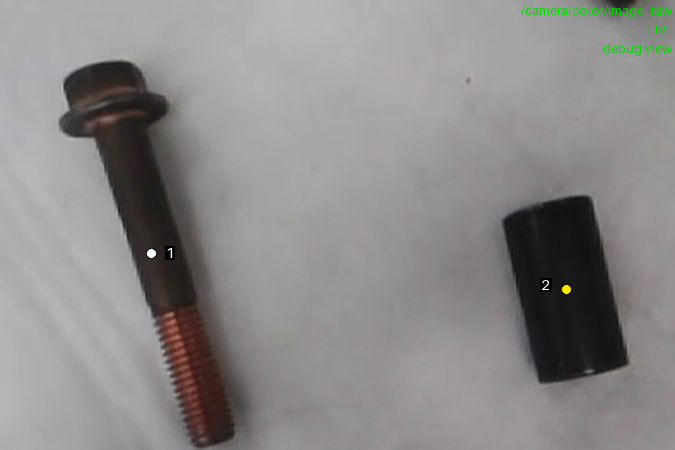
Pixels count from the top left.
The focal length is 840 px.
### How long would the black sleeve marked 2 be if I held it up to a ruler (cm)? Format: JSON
{"estimate_cm": 3.4}

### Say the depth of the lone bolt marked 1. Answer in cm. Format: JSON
{"estimate_cm": 16.1}

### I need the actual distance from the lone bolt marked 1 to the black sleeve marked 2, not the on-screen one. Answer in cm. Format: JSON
{"estimate_cm": 8.0}

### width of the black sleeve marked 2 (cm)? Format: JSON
{"estimate_cm": 1.7}

